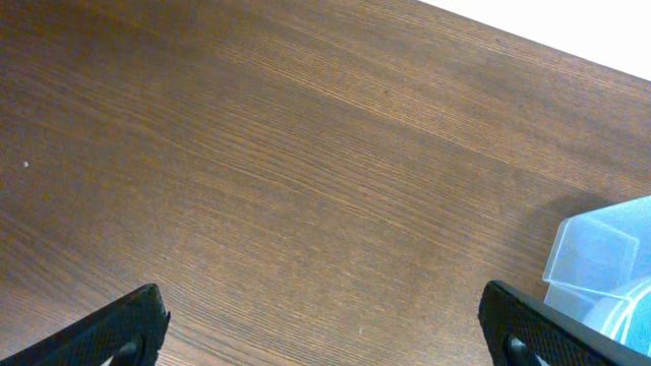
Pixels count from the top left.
By how much should the gripper move forward to bring its tips level with the container at (597, 270) (inches)? Leave out the unit. -> 6.6
In order to align with the container at (597, 270), should the arm translate left or right? -> right
